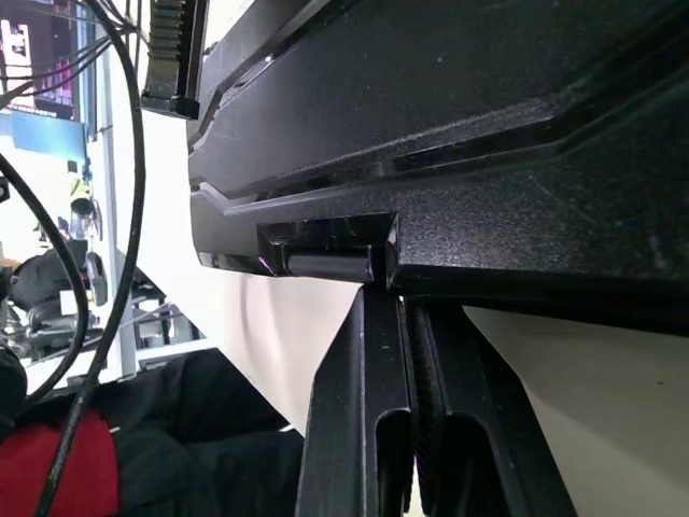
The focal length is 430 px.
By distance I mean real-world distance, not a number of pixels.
- the point at (350,102)–the point at (209,154) distance: 0.08 m.
- the point at (638,411) or the point at (173,462) farther away: The point at (173,462).
- distance from the point at (615,415) to the point at (433,478): 0.04 m.
